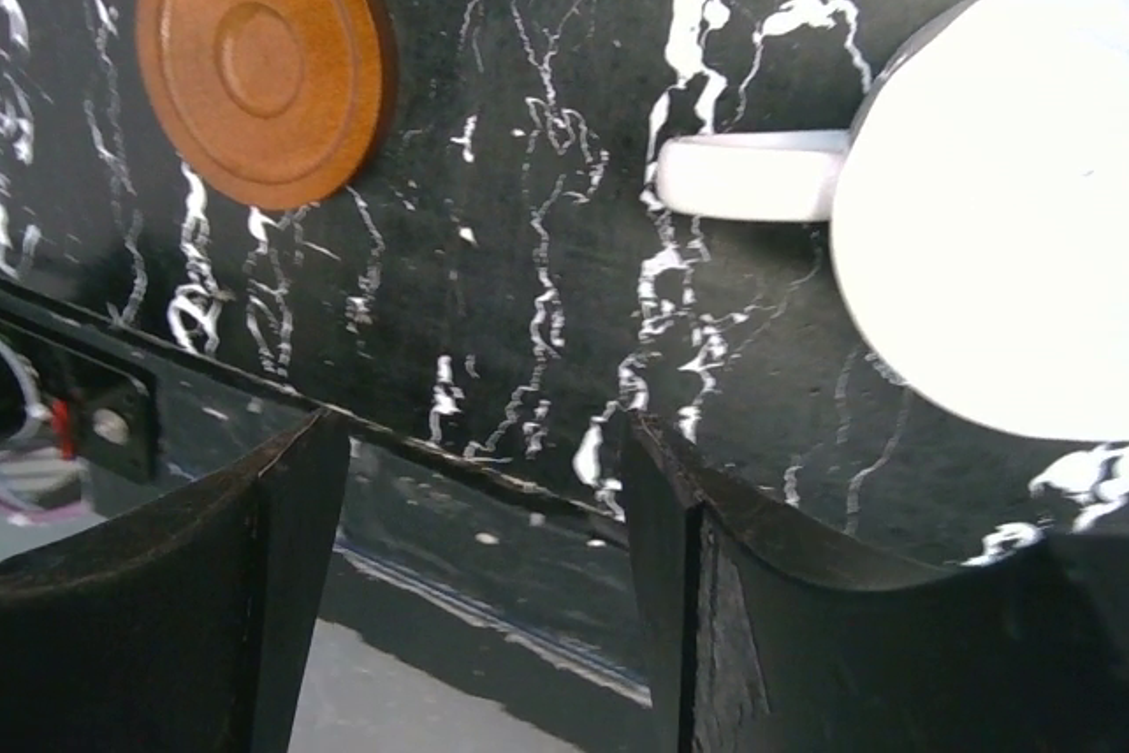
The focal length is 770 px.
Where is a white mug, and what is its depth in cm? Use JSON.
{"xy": [1078, 243], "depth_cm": 15.3}
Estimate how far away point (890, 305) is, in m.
0.153
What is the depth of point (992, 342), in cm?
15.5
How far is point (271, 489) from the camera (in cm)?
10.4
